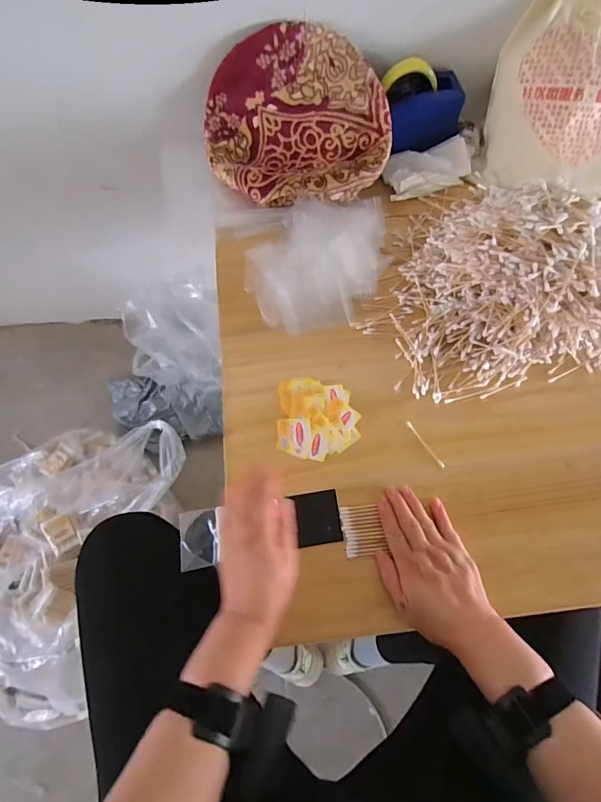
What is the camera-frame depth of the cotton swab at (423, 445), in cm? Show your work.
Edges: (406, 421), (444, 469)
Actual span across the view: about 7.9 cm
Apparent span = sqrt((444 - 406)^2 + (469 - 421)^2) = 61 px
Focal length: about 410 px
Depth = focal length * actual span / apparent span = 410 * 7.9 / 61 = 53.1 cm
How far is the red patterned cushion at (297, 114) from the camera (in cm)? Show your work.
Edges: (203, 121), (391, 121)
Actual span across the view: about 28.6 cm
Apparent span = 391 - 203 = 188 px
Depth = focal length * actual span / apparent span = 410 * 28.6 / 188 = 62.4 cm
